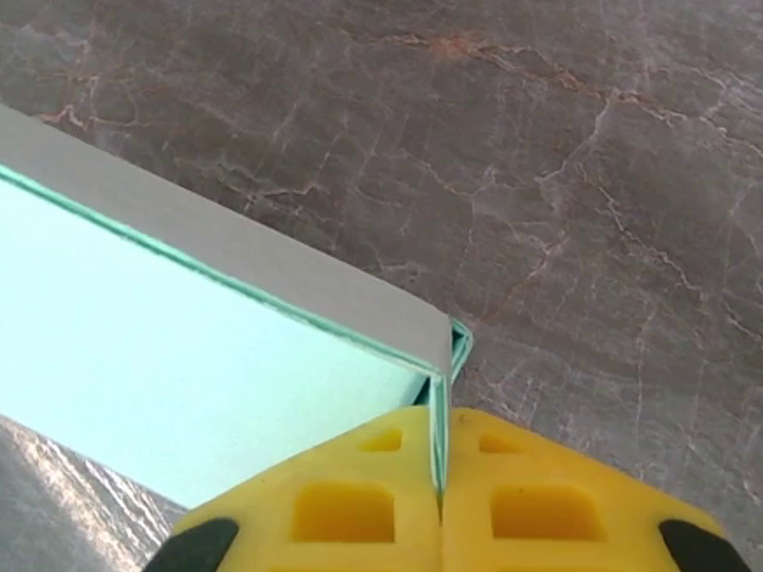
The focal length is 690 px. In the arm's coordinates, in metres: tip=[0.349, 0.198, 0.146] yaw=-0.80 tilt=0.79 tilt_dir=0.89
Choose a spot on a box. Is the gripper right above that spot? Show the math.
Box: pixel (144, 333)
Going straight down, the gripper lands at: (495, 430)
Error right in the image ~ -0.043 m
Error up in the image ~ 0.015 m
Image right, in the arm's axes = (cos(yaw), sin(yaw)) = (cos(-0.80), sin(-0.80)) = (0.697, -0.717)
Image up, in the arm's axes = (-sin(yaw), cos(yaw)) = (0.717, 0.697)
Move = error right * image right + error up * image up = -0.043 * (0.697, -0.717) + 0.015 * (0.717, 0.697) = (-0.019, 0.041) m
Target = tip + move = (0.349, 0.198) + (-0.019, 0.041) = (0.330, 0.239) m
Length of the move = sqrt((-0.019)**2 + 0.041**2) = 0.045 m
Lined up (within 0.02 m)? 0.045 >= 0.02, so no
